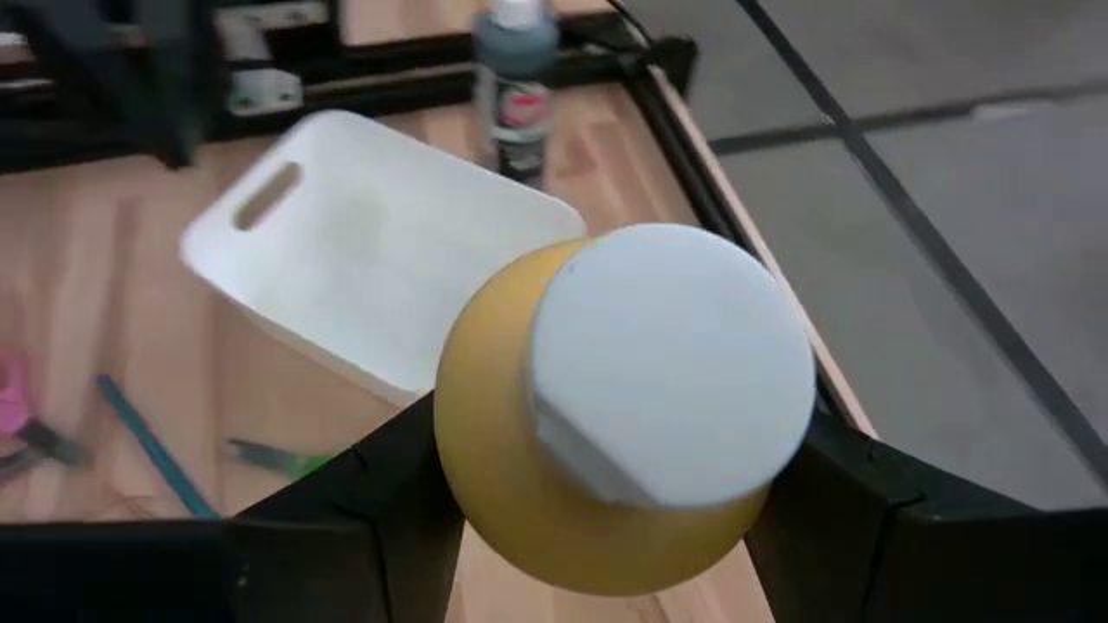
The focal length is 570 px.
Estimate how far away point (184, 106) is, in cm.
22.2
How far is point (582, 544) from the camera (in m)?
0.072
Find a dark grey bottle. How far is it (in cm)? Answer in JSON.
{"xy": [513, 28], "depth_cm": 32.6}
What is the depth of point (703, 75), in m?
1.944
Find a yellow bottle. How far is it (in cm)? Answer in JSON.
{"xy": [625, 388], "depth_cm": 5.4}
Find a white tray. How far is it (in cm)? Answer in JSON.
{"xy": [355, 269], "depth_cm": 39.8}
